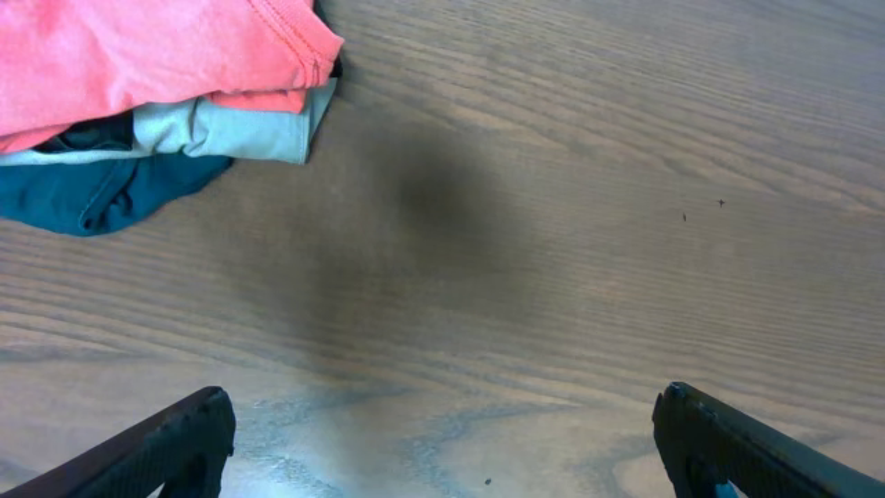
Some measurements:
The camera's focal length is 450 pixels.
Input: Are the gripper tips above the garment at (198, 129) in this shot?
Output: no
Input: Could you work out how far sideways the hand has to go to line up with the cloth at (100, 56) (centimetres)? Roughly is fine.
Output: left 16
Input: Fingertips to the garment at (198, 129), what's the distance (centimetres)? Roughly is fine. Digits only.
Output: 23
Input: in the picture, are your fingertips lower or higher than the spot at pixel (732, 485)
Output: higher
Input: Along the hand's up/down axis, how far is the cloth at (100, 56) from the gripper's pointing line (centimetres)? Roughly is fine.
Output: up 6
